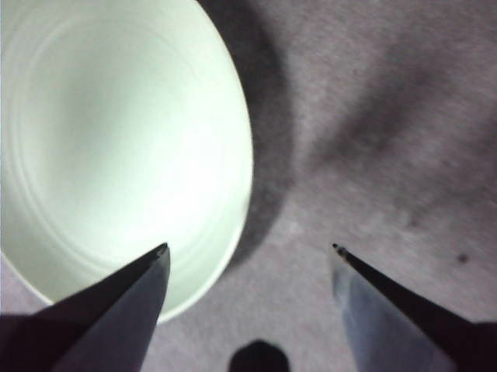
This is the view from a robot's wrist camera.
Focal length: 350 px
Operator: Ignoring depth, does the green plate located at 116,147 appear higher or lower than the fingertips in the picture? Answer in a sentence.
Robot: In the picture, the green plate located at 116,147 appears higher than the fingertips.
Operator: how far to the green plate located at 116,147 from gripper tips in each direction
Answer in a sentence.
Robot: Along the gripper's own axes, the green plate located at 116,147 is offset from the fingertips by 82 millimeters to the left, 18 millimeters up and 88 millimeters forward.
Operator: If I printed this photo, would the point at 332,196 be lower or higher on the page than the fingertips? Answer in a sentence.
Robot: In the photo, the point at 332,196 appears higher than the fingertips.
